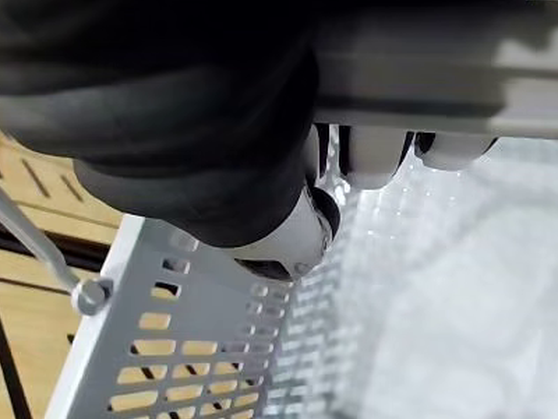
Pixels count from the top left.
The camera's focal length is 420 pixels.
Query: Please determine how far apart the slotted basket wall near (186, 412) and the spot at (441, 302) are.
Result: About 198 mm
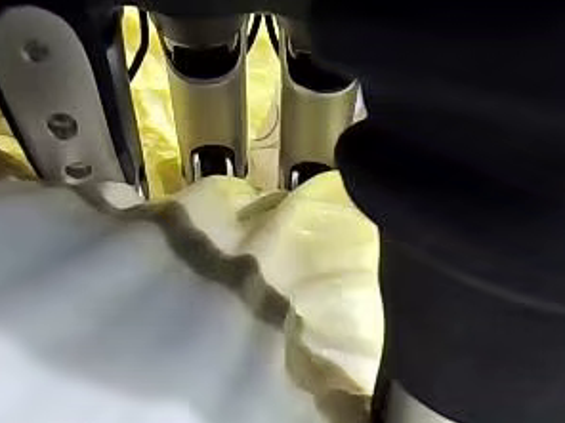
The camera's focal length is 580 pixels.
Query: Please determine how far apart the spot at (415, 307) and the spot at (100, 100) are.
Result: About 65 mm
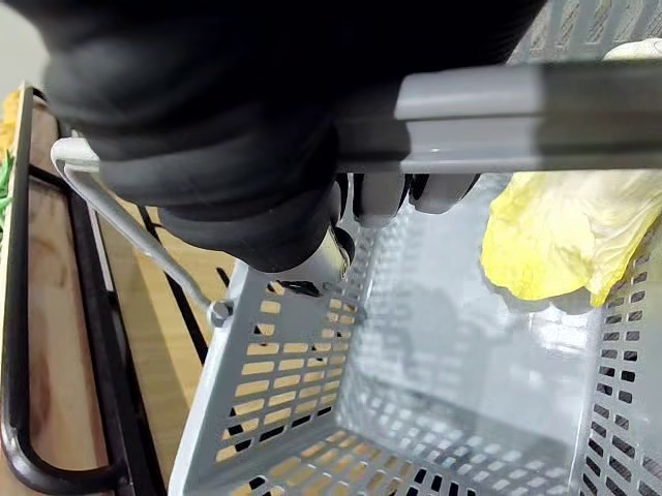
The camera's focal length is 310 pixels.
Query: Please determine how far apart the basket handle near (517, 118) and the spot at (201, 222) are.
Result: About 61 mm
